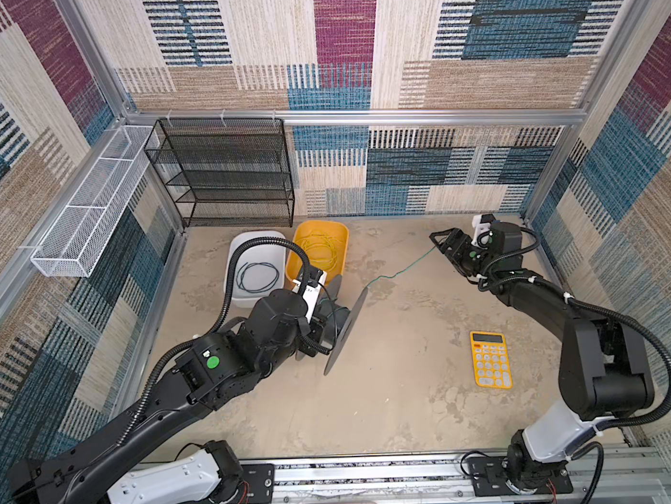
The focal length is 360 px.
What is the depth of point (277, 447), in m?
0.79
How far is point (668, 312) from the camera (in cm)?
74.6
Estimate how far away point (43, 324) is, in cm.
69.3
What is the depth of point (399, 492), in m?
0.73
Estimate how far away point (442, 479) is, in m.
0.76
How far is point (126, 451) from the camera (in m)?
0.40
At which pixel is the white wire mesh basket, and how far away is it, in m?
(73, 245), 0.716 m
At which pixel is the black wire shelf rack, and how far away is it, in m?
(222, 172), 1.123 m
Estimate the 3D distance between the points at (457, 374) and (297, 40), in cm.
87.5
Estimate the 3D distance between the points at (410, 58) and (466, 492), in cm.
97.0
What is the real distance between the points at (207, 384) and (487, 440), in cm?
65.5
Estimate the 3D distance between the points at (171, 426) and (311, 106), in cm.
81.3
